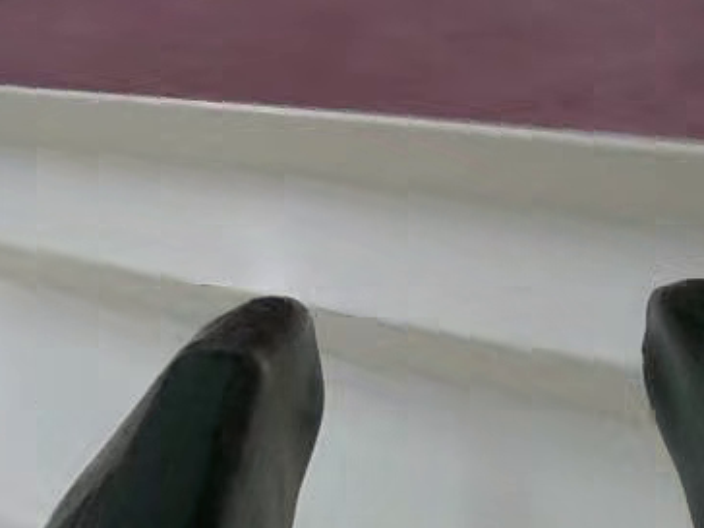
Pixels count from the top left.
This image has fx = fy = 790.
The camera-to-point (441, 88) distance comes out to 265 millimetres.
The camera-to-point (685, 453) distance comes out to 87 millimetres.
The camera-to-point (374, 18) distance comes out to 298 millimetres.
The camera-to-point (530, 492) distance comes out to 165 millimetres.
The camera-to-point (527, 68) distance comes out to 254 millimetres.
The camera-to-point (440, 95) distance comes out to 262 millimetres.
